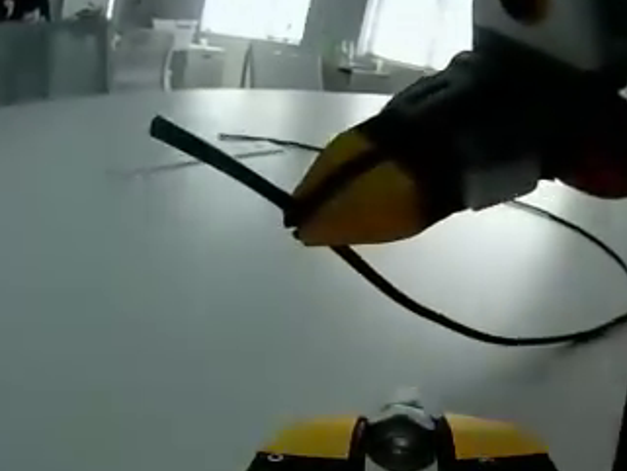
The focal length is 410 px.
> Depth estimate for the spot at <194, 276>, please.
33.0 cm
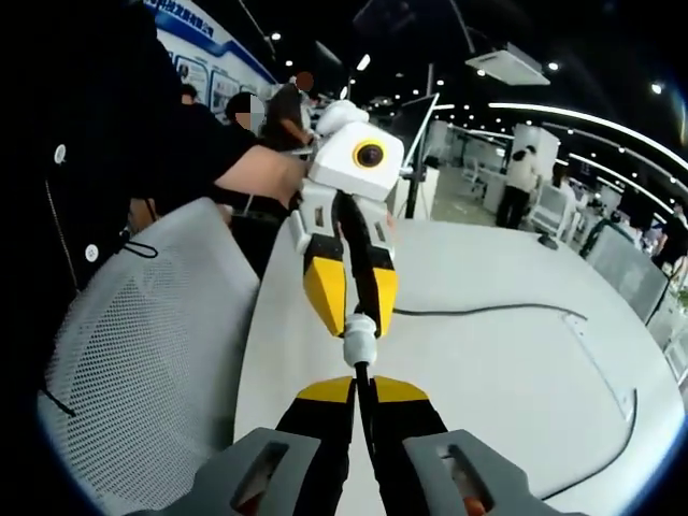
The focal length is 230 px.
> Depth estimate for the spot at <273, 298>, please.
33.2 cm
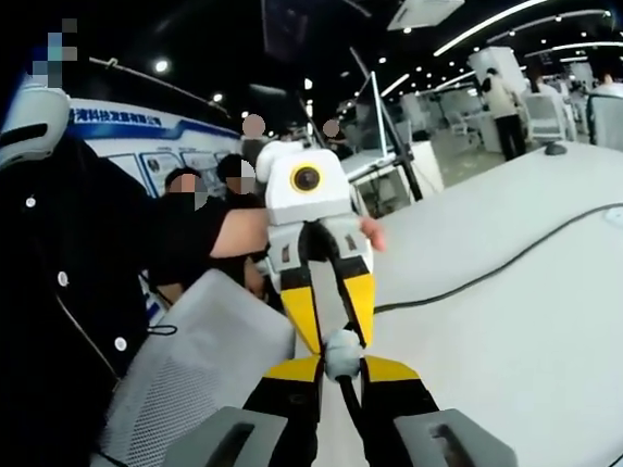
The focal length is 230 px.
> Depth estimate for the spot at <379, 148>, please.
58.6 cm
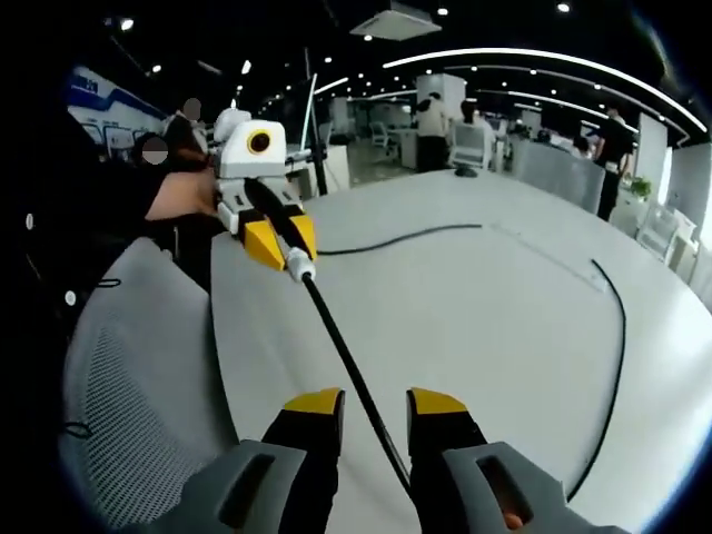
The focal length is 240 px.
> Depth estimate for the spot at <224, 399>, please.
22.3 cm
